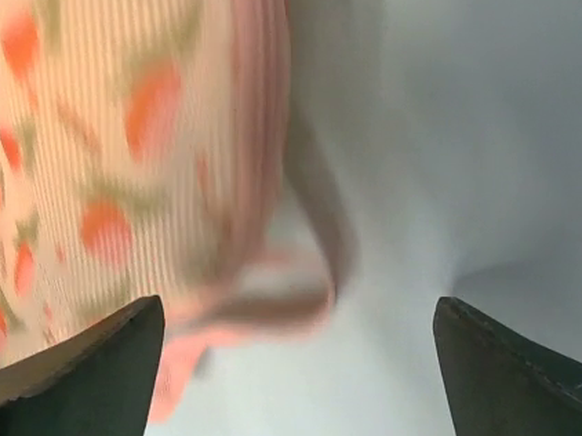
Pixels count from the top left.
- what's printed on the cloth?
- orange-red fruit-like shapes with green tops
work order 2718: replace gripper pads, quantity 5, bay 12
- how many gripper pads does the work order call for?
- it calls for 5 gripper pads.
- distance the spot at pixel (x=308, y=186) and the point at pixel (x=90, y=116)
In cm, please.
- 7.4 cm
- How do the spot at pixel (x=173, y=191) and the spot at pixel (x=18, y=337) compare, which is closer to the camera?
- the spot at pixel (x=173, y=191)
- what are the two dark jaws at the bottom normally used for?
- they're used for gripping and picking things up.
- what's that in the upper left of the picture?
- it's a piece of soft, ribbed fabric with a pinkish loop or tie at its edge.
